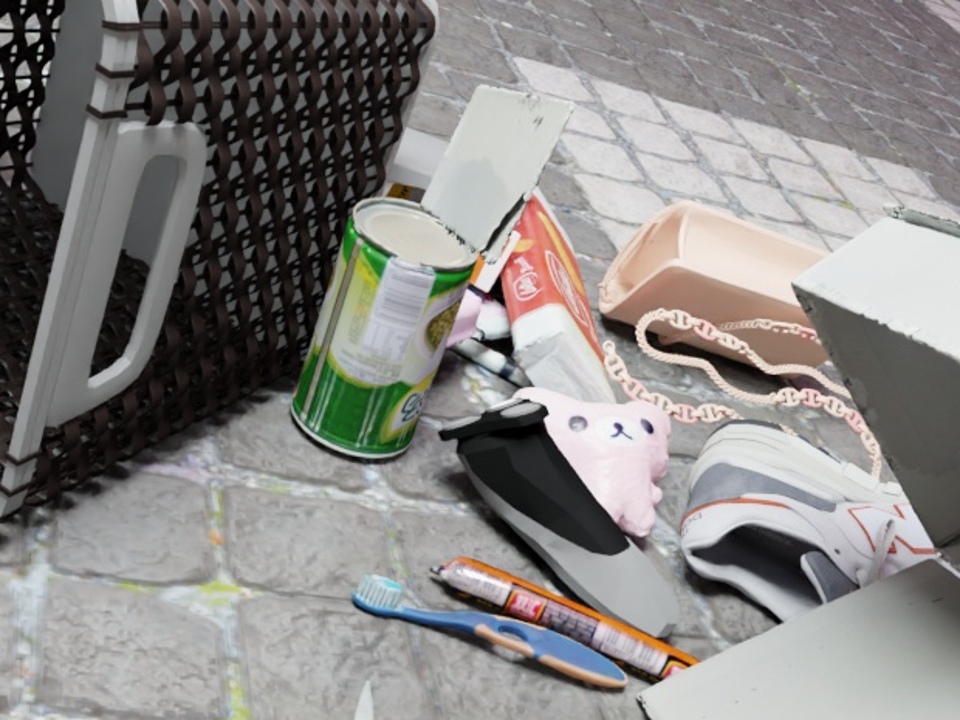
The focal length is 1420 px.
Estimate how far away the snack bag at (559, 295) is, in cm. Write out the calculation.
Opposite edges: (533, 193), (595, 402)
Real span across the view ≈ 13.8 cm
Span in the image = √((595 − 533)² + (402 − 193)²) = 218 px
Distance = focal length × real span ÷ span in the image = 1420 × 13.8 ÷ 218 = 89.9 cm
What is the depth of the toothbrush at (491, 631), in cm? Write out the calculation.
Opposite edges: (354, 588), (626, 676)
Real span across the view ≈ 13.3 cm
Span in the image = √((626 − 354)² + (676 − 588)²) = 286 px
Distance = focal length × real span ÷ span in the image = 1420 × 13.3 ÷ 286 = 66.0 cm
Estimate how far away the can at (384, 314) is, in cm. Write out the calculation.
Opposite edges: (423, 207), (340, 454)
Real span across the view ≈ 13.4 cm
Span in the image = √((423 − 340)² + (454 − 207)²) = 261 px
Distance = focal length × real span ÷ span in the image = 1420 × 13.4 ÷ 261 = 72.9 cm
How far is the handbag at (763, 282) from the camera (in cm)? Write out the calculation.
Opposite edges: (606, 367), (878, 444)
Real span across the view ≈ 18.5 cm
Span in the image = √((878 − 606)² + (444 − 367)²) = 283 px
Distance = focal length × real span ÷ span in the image = 1420 × 18.5 ÷ 283 = 92.8 cm
